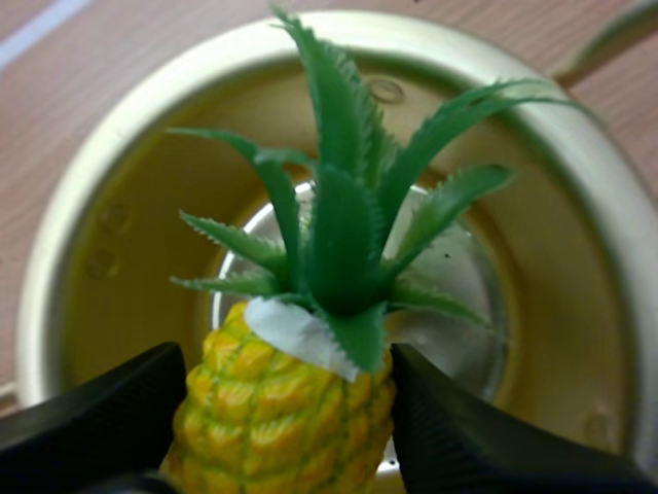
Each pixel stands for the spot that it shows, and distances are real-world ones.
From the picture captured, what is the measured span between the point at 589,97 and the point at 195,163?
0.486 feet

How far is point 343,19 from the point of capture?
10.0 centimetres

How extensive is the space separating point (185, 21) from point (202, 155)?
0.109 meters

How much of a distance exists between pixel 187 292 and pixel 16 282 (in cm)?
11.5

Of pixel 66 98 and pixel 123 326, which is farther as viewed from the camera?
pixel 66 98

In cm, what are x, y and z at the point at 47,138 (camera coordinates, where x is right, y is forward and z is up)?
(-15.4, 21.4, 6.1)

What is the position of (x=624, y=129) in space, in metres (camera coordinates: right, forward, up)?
(0.108, 0.146, 0.045)

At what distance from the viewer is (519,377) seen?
0.462 feet

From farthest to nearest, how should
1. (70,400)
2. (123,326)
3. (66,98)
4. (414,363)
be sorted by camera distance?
(66,98) > (123,326) > (414,363) > (70,400)

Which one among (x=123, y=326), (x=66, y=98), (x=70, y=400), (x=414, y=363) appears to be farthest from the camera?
(x=66, y=98)

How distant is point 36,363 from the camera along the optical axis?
111 millimetres

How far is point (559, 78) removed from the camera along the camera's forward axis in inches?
6.04

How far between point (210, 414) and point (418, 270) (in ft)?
0.314

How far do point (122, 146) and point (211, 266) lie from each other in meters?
0.069

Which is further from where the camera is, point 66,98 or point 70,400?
point 66,98

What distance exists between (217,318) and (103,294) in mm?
54

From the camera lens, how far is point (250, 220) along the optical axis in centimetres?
17.2

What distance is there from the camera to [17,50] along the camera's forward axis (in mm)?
222

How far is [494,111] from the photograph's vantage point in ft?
0.293

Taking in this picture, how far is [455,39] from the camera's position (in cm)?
9.0

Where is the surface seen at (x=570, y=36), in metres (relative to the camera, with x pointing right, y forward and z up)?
(0.093, 0.154, 0.084)

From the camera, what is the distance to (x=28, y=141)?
0.216 metres
